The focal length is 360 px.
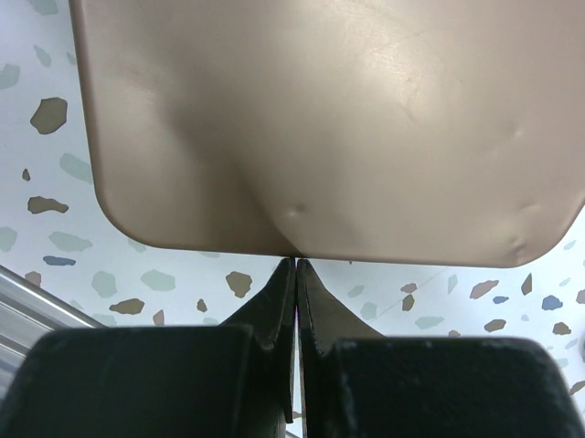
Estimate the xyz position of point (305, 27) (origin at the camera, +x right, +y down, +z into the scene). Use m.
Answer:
(0.002, -0.055, 0.099)

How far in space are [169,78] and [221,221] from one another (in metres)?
0.05

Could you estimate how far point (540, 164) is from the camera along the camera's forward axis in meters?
0.12

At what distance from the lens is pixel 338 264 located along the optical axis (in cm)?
21.8

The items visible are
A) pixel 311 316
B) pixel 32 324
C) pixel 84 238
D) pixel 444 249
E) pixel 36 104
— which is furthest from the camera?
pixel 32 324

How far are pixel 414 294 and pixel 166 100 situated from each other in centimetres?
19.3

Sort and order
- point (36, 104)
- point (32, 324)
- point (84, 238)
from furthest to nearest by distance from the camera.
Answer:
point (32, 324) > point (84, 238) > point (36, 104)

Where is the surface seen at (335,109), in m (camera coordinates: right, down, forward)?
(0.011, -0.035, 0.110)

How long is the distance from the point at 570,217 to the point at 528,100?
53mm

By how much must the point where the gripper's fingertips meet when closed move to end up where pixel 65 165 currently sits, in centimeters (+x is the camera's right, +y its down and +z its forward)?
(-11.2, -4.7, 2.3)

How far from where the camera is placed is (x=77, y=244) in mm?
193

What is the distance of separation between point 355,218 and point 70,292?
0.581ft

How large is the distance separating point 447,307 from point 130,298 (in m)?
0.20

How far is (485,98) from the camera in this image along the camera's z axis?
0.365 feet

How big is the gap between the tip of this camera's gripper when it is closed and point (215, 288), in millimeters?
86

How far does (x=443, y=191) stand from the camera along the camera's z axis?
12.5cm

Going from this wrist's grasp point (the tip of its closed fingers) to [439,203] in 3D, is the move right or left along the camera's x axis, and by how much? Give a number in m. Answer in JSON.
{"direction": "right", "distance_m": 0.051}

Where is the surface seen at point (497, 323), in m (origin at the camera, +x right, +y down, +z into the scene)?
(0.143, 0.072, 0.258)

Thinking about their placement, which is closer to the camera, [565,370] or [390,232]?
[390,232]

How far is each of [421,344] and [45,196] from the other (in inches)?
8.00

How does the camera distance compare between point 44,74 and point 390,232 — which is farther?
point 44,74

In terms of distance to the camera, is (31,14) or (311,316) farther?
(31,14)

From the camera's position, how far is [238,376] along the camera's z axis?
3.2cm

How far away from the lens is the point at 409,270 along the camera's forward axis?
226 mm

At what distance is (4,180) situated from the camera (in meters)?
0.17

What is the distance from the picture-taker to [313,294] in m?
0.10

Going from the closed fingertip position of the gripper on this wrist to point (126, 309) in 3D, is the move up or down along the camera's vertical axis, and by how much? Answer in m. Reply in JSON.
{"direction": "down", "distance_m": 0.034}
